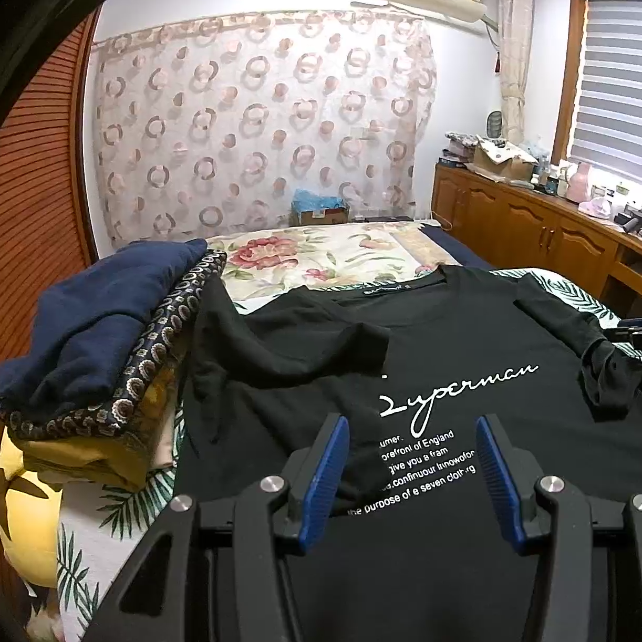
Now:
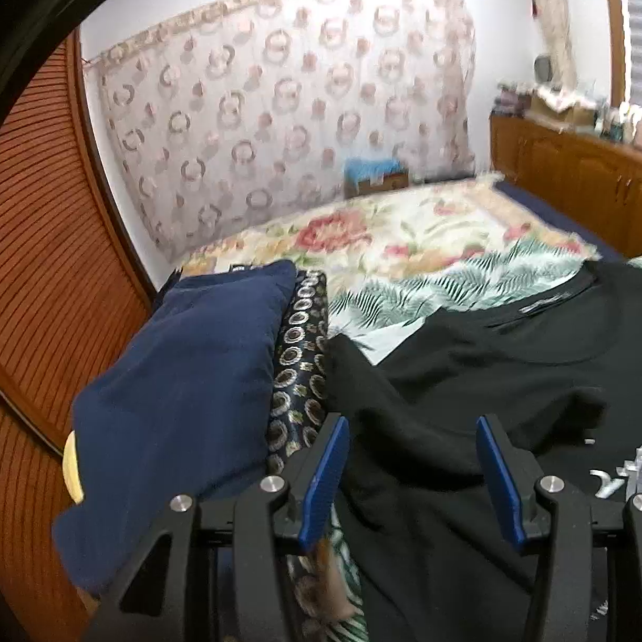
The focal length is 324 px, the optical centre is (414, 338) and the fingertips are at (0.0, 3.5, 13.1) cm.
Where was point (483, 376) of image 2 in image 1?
[317, 328]
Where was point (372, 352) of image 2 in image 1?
[244, 309]
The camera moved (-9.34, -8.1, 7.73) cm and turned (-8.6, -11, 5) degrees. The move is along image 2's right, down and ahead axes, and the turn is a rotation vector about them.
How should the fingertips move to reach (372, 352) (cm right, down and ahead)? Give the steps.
Same point in image 1: (244, 309)
Lens distortion: large, but it has little effect on this depth
Without the rotation = (244, 309) rotated by (8.6, 11, -5) degrees = (311, 275)
Parallax in y = 275 - 352 = -77 px
Pixels from centre = 275 - 338 = -63 px
Depth = (focal length * move down - pixels from centre * move ahead) / parallax = (324 * (-8.1) - (-63) * 7.73) / (-77) = (-2624.4 - (-486.99)) / (-77) = -2137.41 / (-77) = 27.8 cm
Right of the camera = (x - centre x) * depth / focal length = (372 - 414) * 27.8 / 324 = -3.6 cm
Down from the camera = (y - centre y) * depth / focal length = (352 - 338) * 27.8 / 324 = 1.2 cm
From the fingertips = (right, down, depth) - fingertips = (-3.6, 1.2, 27.8) - (0.0, 3.5, 13.1) = (-3.6, -2.3, 14.7) cm
Between the fingers? no
